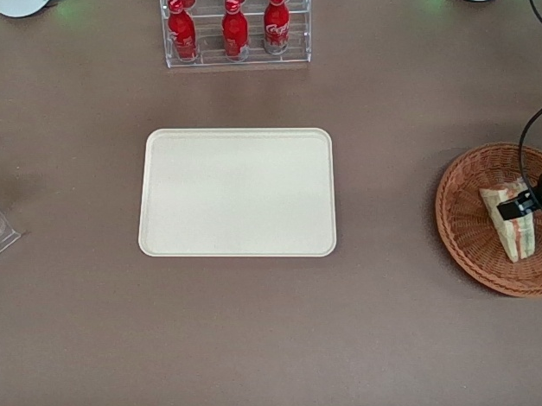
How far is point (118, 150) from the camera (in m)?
1.17
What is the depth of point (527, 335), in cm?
99.8
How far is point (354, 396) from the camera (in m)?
0.97
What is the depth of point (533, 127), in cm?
114.5
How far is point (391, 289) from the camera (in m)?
1.04
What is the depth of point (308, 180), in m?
1.12
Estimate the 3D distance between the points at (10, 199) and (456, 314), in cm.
87.6
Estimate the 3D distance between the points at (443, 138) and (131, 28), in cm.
71.6
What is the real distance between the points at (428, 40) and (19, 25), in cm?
91.5
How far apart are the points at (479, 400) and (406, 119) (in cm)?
53.1
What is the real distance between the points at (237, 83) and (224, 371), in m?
0.58
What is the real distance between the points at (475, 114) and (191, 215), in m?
0.61
